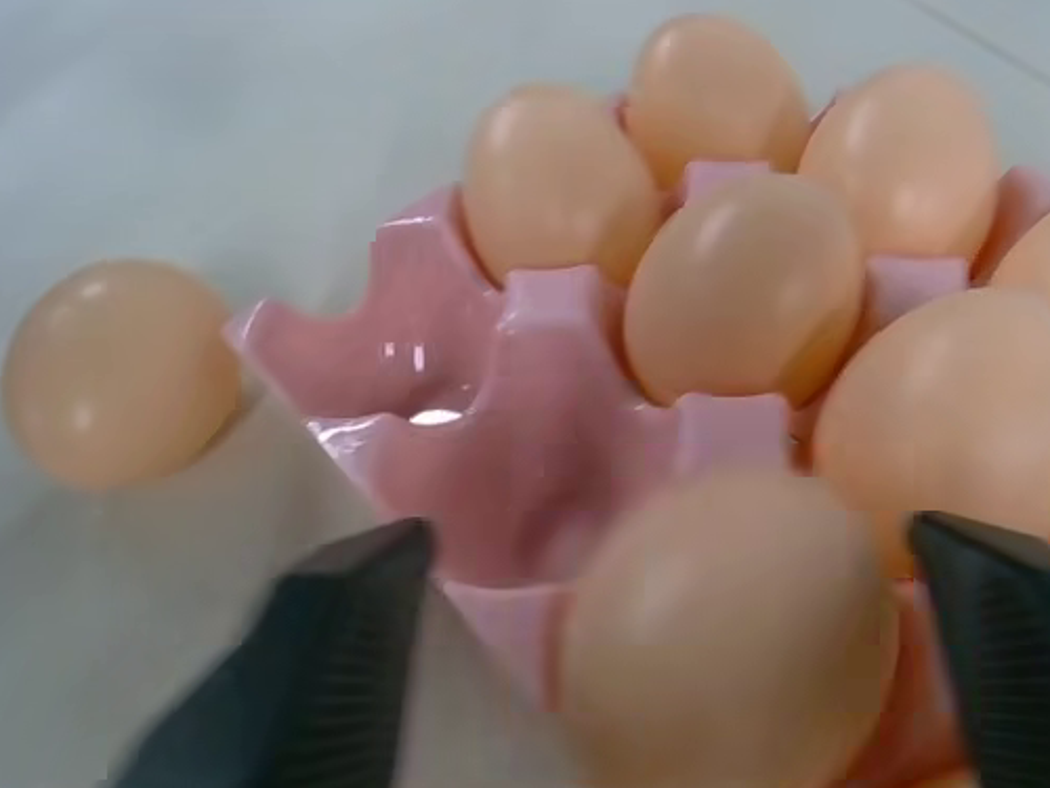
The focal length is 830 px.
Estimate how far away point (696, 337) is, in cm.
13.2
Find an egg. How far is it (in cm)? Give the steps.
Pixel: (725, 665)
Edge pixels: (563, 718), (887, 594)
Apparent span = sqrt((887 - 563)^2 + (718 - 594)^2) = 347 px
Actual span ≈ 4.0 cm
Depth = focal length * actual span / apparent span = 830 * 4.0 / 347 = 9.6 cm
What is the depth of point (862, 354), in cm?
12.3
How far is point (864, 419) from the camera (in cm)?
11.7
